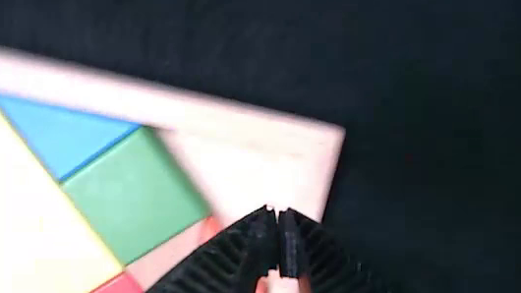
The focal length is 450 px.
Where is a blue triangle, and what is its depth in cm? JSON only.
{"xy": [70, 134], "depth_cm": 14.9}
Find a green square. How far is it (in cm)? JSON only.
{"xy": [134, 193], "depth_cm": 15.3}
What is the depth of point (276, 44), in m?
0.142
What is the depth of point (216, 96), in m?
0.147
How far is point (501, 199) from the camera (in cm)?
15.4
